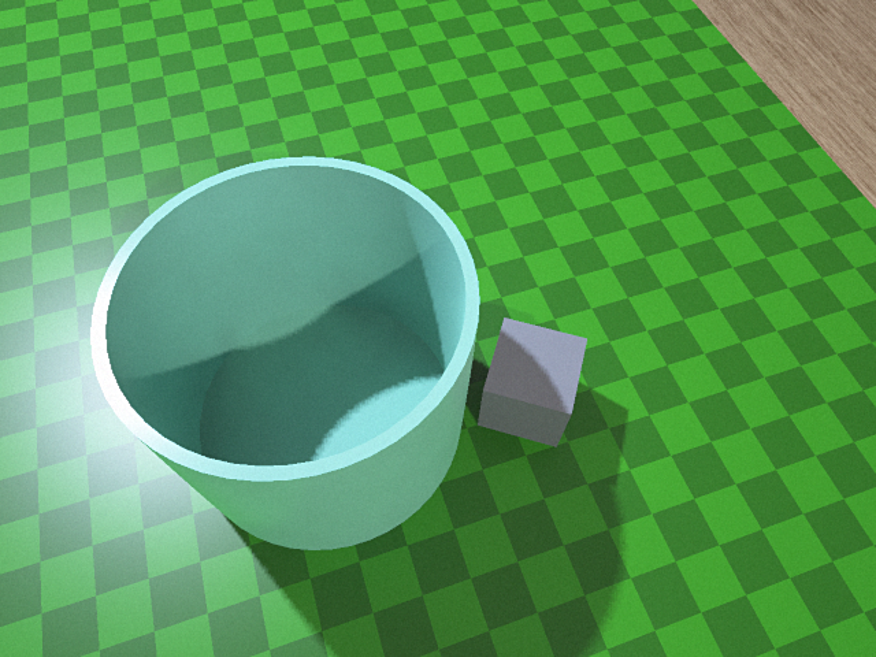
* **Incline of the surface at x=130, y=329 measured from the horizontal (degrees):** 89
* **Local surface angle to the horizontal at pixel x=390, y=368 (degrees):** 0
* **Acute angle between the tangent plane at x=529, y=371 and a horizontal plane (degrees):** 0
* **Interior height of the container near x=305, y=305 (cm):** 9.2
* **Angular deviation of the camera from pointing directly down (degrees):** 31
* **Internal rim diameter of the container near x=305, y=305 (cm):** 11.5
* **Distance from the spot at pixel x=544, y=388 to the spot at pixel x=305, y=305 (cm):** 12.4
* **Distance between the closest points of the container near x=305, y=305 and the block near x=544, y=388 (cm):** 0.6
